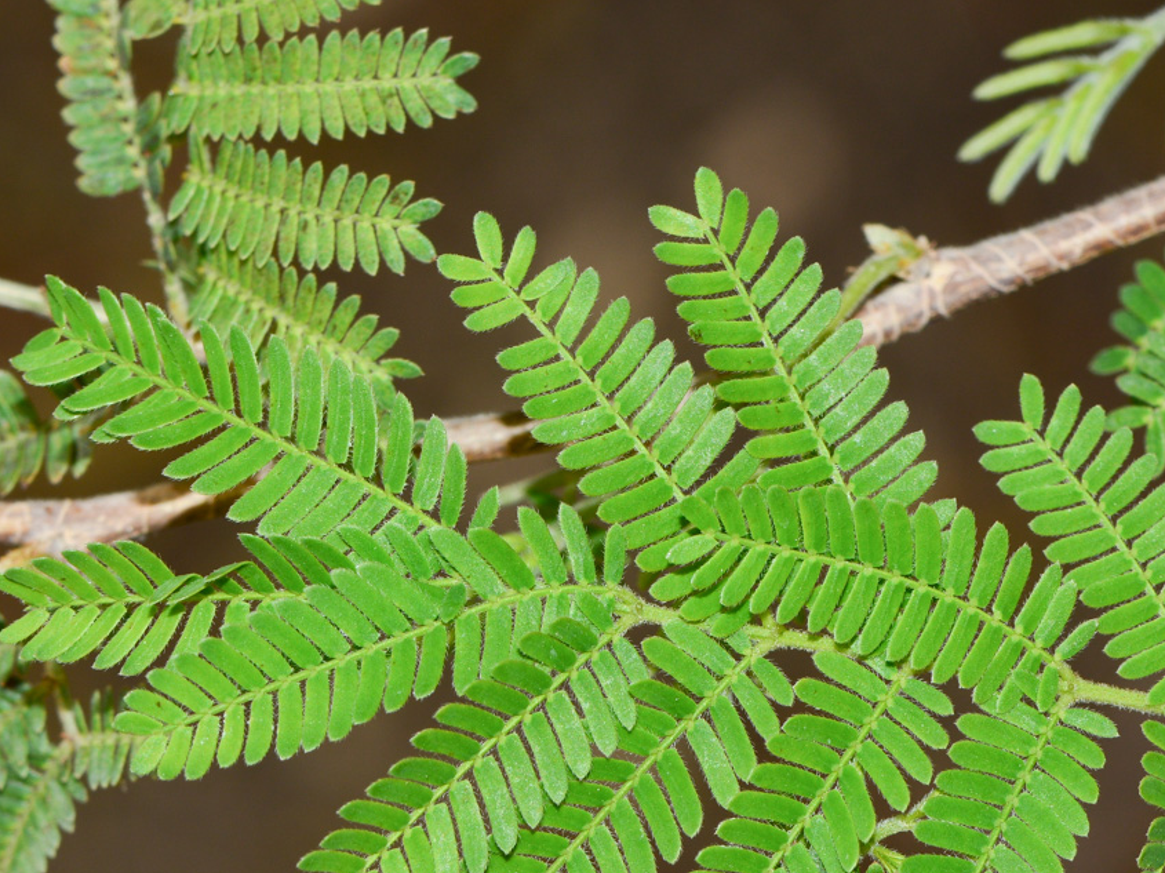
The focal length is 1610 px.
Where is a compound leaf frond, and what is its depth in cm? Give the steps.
Pixel: (252, 421)
Edges: (36, 335), (461, 502)
Size in the image = sqrt((461 - 36)^2 + (502 - 335)^2) = 457 px
Physical size ≈ 2.8 cm
Depth = focal length * physical size / size in the image = 1610 * 2.8 / 457 = 9.9 cm
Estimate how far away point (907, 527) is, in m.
0.100
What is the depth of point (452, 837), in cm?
9.6
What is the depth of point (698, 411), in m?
0.101
